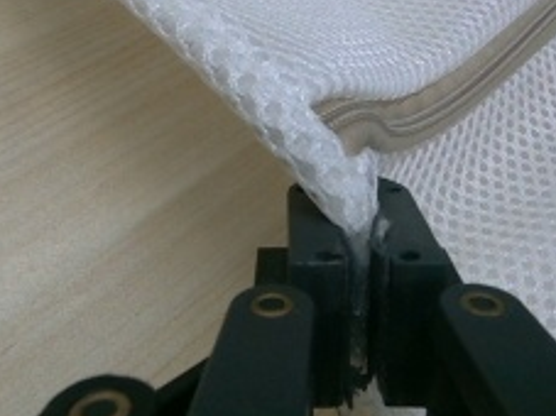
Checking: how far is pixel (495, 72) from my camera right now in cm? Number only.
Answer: 15.7
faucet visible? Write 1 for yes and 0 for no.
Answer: 0
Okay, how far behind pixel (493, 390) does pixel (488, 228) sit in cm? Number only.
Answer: 6.6
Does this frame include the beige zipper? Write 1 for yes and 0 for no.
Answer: 1
